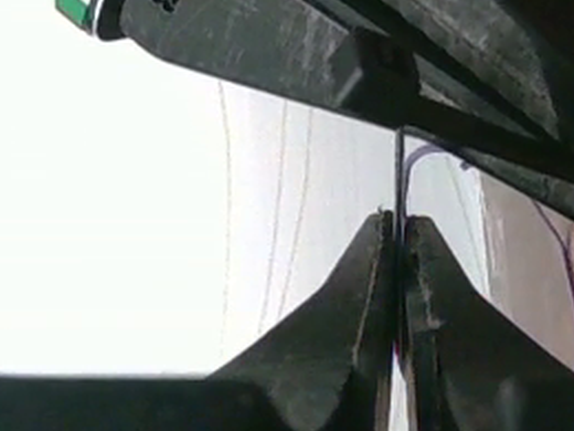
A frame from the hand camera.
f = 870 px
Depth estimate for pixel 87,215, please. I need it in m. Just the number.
0.721

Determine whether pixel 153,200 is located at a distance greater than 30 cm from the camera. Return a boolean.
True

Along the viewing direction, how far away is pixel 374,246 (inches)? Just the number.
4.9

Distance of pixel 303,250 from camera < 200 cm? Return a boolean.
True

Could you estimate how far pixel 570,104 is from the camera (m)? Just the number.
0.096

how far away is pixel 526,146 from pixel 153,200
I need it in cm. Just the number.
63.1

